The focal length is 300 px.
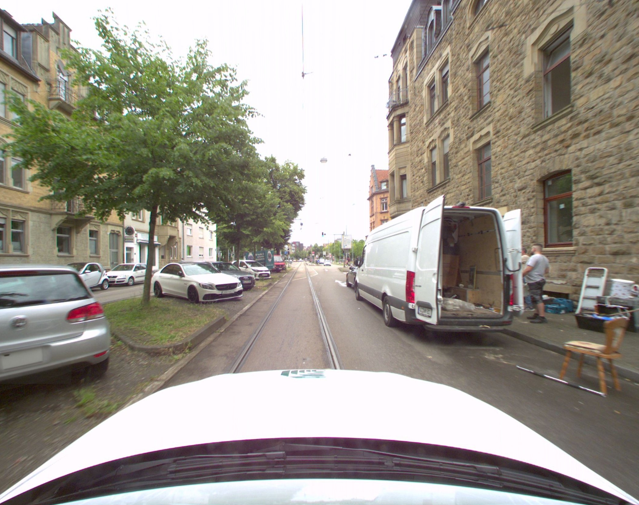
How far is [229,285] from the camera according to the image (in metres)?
10.2

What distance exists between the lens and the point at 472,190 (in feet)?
39.4

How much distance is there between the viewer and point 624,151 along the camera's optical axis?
6554 millimetres

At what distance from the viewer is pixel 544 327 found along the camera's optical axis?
6.46 m

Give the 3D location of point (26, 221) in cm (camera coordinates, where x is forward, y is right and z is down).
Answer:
(1532, -1618, -168)

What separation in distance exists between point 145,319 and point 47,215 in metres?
16.4

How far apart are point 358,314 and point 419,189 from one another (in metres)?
11.8

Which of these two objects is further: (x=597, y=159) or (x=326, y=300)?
(x=326, y=300)

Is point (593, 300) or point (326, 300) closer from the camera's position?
point (593, 300)

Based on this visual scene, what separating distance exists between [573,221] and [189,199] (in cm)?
961

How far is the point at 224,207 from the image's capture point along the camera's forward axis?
25.4 feet

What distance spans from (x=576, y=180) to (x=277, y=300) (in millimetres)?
9204

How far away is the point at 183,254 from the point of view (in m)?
36.2

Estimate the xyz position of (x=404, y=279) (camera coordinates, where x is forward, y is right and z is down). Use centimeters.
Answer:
(570, 159, 50)

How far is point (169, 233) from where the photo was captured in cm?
3024

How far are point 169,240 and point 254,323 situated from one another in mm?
29405

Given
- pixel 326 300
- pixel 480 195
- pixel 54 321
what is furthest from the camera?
pixel 480 195

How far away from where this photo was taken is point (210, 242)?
47255mm

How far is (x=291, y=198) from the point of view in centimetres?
3221

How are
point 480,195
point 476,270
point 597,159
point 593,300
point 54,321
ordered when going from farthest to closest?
point 480,195, point 597,159, point 593,300, point 476,270, point 54,321

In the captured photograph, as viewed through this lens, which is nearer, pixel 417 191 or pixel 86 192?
pixel 86 192

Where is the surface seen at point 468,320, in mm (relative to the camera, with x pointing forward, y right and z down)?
(5450, 2638, 1209)

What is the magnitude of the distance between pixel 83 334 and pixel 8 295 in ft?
2.58
